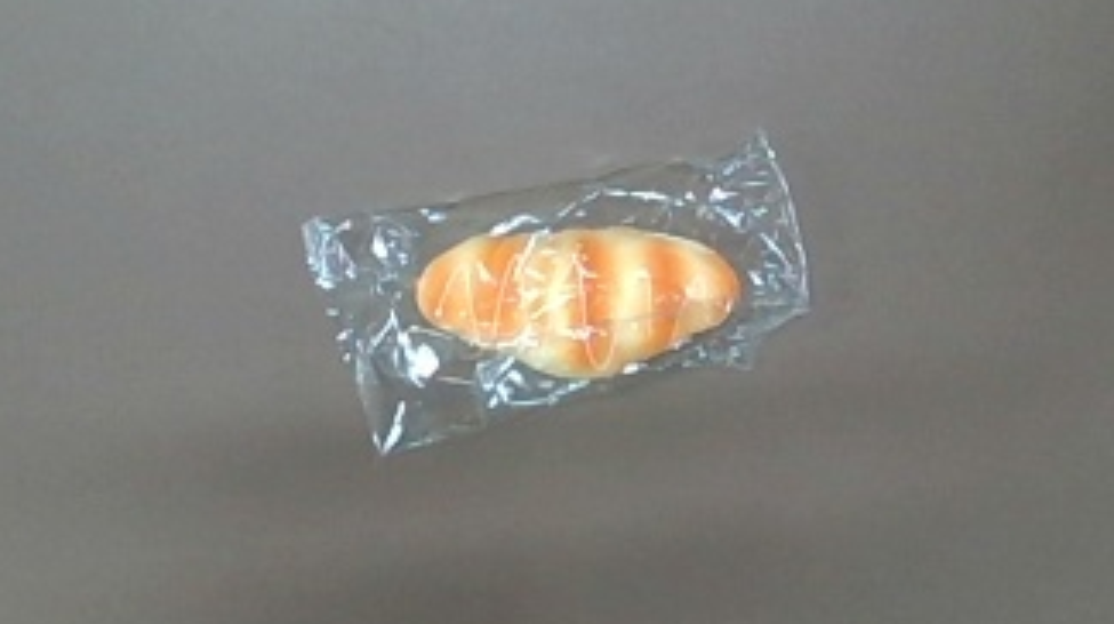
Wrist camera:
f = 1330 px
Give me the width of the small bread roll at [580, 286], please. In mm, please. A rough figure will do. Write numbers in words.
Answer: sixty-one millimetres
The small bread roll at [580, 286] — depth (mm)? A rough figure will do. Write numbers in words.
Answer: five hundred thirty-six millimetres
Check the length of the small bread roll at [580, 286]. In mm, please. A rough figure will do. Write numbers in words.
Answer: one hundred thirty-two millimetres
